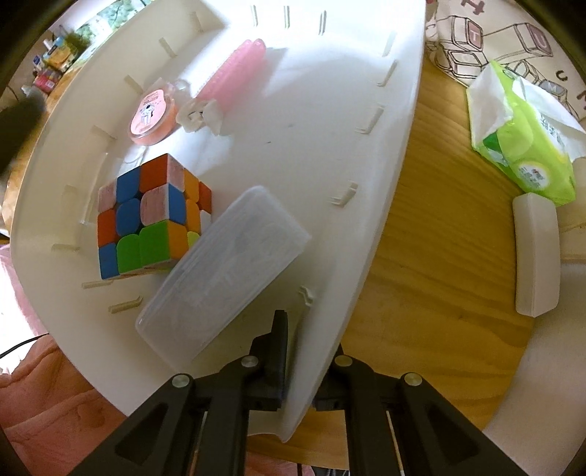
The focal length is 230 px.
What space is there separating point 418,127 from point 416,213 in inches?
3.03

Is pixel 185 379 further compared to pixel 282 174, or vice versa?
pixel 282 174

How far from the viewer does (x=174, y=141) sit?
137 millimetres

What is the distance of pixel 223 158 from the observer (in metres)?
0.134

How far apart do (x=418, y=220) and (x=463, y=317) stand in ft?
0.263

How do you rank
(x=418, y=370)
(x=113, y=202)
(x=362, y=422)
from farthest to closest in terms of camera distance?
(x=418, y=370) → (x=113, y=202) → (x=362, y=422)

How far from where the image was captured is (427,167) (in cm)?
13.8

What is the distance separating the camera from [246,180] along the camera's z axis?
130 millimetres

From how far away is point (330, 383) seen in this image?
7.5 cm

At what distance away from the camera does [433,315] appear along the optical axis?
129 millimetres

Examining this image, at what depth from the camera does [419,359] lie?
0.127 metres

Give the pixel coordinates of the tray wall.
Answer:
(366, 227)

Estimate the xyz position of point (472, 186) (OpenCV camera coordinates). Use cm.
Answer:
(14.3, -5.8, 13.5)

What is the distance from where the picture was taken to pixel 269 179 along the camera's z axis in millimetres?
129

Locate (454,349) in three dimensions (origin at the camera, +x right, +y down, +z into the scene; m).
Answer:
(0.117, 0.068, 0.127)

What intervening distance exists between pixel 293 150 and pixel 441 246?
0.117 metres

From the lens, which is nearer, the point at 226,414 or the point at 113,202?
the point at 226,414
